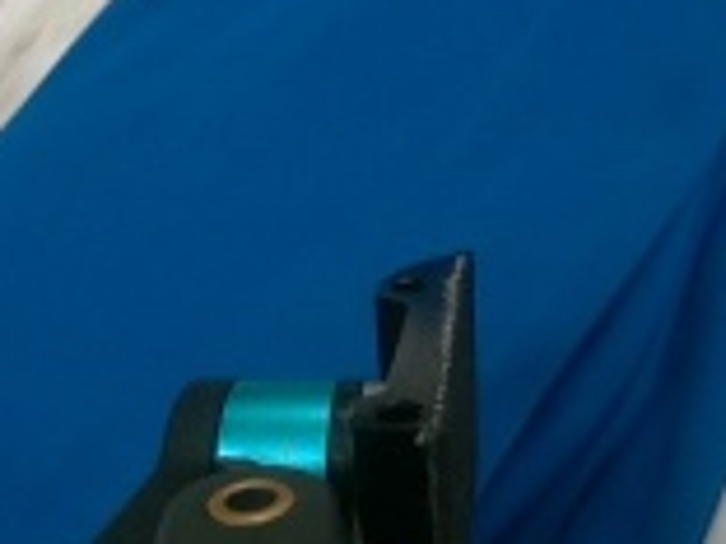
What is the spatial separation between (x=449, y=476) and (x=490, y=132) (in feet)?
0.363

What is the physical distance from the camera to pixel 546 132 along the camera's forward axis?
0.576ft

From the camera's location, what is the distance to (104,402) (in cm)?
18.3

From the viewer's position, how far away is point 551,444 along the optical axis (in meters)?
0.132

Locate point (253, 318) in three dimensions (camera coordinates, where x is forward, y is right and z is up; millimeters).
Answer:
(179, -18, -8)

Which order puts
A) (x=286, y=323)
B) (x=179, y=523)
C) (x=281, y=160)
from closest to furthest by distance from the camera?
1. (x=179, y=523)
2. (x=286, y=323)
3. (x=281, y=160)

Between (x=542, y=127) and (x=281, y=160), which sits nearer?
(x=542, y=127)

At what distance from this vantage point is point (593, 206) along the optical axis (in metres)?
0.161

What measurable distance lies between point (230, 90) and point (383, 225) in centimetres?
5.7

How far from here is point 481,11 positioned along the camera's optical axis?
0.201 metres

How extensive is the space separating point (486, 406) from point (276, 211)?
0.222 ft

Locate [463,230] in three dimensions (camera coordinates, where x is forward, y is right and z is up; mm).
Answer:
(171, 17, 7)

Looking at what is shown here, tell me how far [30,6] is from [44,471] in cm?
14.4

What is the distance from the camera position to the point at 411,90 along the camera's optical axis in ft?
0.644

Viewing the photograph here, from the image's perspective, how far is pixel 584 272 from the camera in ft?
0.498

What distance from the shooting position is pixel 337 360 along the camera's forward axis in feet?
0.545

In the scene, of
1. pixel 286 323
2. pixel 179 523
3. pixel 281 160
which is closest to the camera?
pixel 179 523

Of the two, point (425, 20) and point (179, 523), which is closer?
point (179, 523)

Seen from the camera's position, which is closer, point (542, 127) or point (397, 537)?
point (397, 537)

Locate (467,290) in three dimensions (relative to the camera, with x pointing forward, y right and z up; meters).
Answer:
(0.108, 0.011, -0.002)

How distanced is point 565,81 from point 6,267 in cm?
11.5

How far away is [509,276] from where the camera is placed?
6.31 inches

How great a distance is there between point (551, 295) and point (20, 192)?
12.4cm
